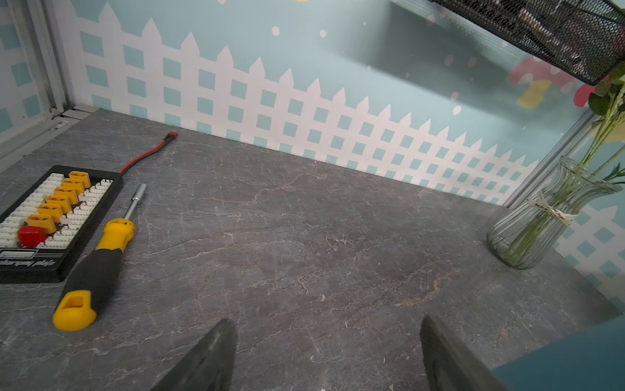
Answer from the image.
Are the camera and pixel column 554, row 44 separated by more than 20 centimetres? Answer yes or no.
yes
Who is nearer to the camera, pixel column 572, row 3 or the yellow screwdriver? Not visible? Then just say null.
Going with the yellow screwdriver.
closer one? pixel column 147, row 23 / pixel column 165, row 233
Pixel column 165, row 233, I think.
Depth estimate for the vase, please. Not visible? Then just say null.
About 45.8 centimetres from the camera.
